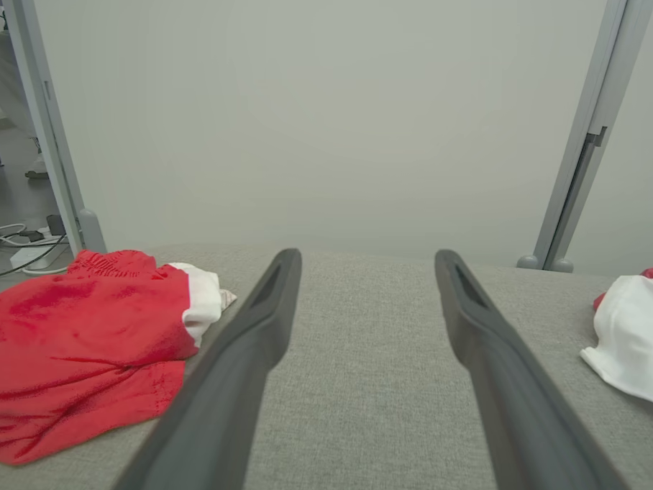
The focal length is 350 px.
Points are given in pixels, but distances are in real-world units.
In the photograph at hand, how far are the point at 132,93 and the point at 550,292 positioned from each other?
0.77 meters

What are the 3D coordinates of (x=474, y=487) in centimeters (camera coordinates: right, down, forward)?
(7.9, 13.1, 18.0)

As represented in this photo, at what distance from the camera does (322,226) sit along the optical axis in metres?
0.74

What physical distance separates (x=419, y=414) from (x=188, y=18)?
69.0 centimetres

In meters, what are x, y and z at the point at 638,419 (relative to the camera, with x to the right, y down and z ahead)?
(0.205, 0.117, 0.202)

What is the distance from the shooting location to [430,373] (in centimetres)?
24.8

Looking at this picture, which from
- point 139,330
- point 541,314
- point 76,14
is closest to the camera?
point 139,330

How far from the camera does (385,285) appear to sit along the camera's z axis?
36.4 cm

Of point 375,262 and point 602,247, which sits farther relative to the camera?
point 602,247

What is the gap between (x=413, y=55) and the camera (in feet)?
1.82

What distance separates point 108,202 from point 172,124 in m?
0.26

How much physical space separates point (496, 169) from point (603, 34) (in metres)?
0.26

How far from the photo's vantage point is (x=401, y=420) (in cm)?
21.9

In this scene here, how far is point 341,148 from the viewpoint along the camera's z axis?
25.68 inches

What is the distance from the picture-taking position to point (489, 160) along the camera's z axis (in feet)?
1.97

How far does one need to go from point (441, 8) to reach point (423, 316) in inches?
19.27

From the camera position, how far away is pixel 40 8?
65.9 centimetres

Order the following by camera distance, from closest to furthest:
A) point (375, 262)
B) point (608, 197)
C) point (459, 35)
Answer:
point (375, 262) → point (459, 35) → point (608, 197)

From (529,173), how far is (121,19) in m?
0.77

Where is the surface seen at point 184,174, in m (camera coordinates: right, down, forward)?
(-0.281, -0.142, 0.751)

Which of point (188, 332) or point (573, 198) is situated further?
point (573, 198)

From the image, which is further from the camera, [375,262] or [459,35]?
[459,35]

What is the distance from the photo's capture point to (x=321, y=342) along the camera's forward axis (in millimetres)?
285
